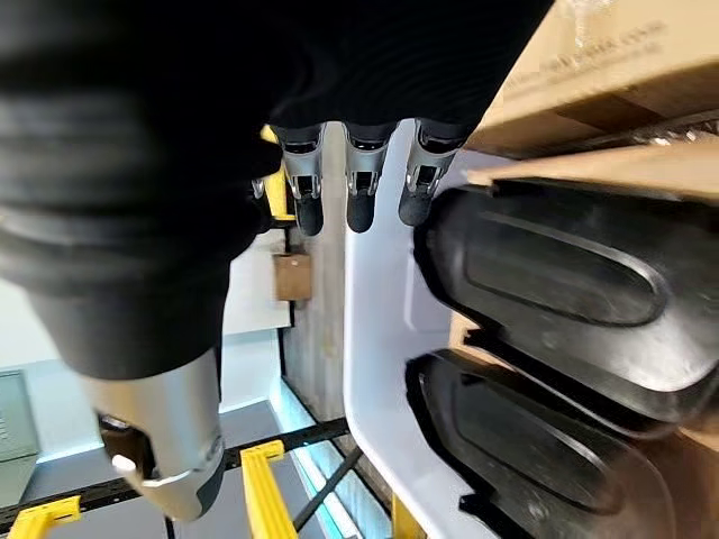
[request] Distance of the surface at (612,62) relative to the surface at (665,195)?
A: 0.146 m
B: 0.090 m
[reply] B
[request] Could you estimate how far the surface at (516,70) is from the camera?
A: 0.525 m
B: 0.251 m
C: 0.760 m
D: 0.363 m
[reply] B
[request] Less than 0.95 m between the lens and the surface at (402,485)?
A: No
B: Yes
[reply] B
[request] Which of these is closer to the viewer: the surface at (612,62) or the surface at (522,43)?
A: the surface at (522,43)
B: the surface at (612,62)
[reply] A
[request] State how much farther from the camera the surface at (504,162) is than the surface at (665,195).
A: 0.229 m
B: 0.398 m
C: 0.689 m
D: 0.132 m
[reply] D
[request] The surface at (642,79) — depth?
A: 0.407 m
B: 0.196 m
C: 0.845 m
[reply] B
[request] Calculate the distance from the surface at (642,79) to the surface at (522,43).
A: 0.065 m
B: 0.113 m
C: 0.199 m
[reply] C
